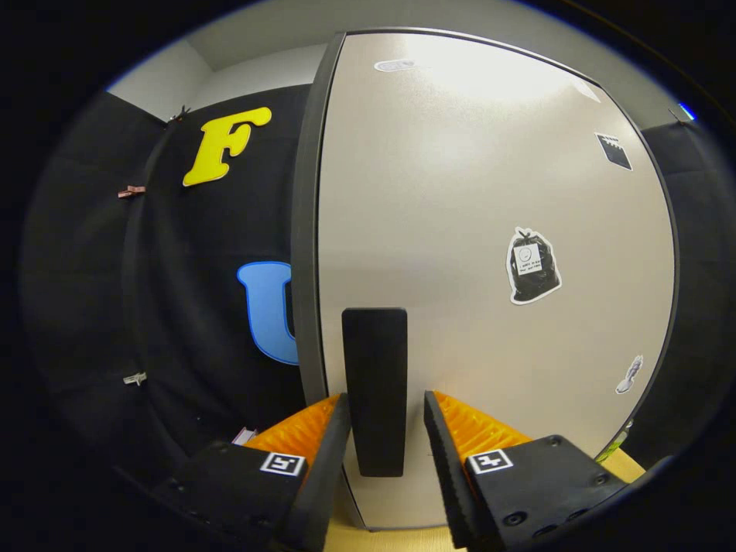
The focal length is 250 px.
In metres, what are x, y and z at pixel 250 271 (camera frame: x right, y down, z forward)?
(-0.303, -0.016, 0.605)

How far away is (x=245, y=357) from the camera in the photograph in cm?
60.0

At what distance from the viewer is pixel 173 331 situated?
58.3cm

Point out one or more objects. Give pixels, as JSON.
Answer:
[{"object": "light wooden floor", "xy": [391, 540]}]

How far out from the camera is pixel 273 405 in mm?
602

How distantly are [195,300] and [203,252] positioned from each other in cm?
15.6

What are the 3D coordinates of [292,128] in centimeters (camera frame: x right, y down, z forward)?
(-22.8, -49.1, 59.9)

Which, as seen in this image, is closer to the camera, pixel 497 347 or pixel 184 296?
pixel 497 347

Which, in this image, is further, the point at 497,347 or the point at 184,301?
the point at 184,301

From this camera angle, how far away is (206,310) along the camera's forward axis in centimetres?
59.7

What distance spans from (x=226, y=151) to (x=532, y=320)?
33.57 inches

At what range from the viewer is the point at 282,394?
0.602 m

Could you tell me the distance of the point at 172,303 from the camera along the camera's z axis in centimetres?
58.4

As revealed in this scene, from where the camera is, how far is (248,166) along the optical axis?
59.8 cm

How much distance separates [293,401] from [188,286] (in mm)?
474

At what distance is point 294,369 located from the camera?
1.975 feet

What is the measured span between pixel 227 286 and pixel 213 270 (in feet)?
0.232
